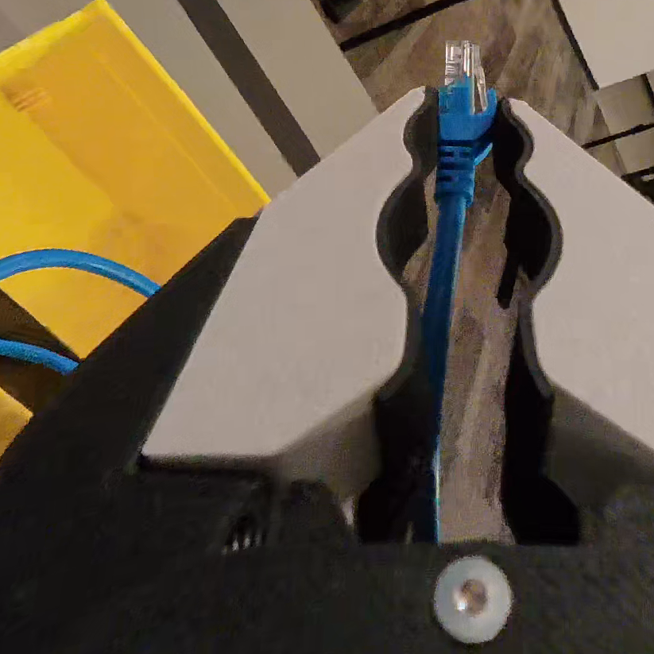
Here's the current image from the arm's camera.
**Please compute the straight-line distance between the point at 373,400 and the point at 9,183. (Unit: inches)**
16.2

**Please compute the straight-line distance between the point at 610,486 and the point at 114,292. (Unit: inches)**
17.1

**Please compute the straight-line distance between the point at 22,142 and the point at 446,407. (Unit: inches)**
69.9

**Depth of the point at 446,407 from the viewer (inches)?**
81.7

**Now determine: the point at 318,414 or the point at 22,142, which is farther from the camera?**
point at 22,142

**does the point at 610,486 exceed 1.2 inches in distance from the camera
Yes or no?**
yes

**How far from the camera would you say the point at 114,292 is (inches)?**
18.5

**Tell me how far into the scene the point at 9,183 sits, measured from the camera. (Unit: inches)**
16.8

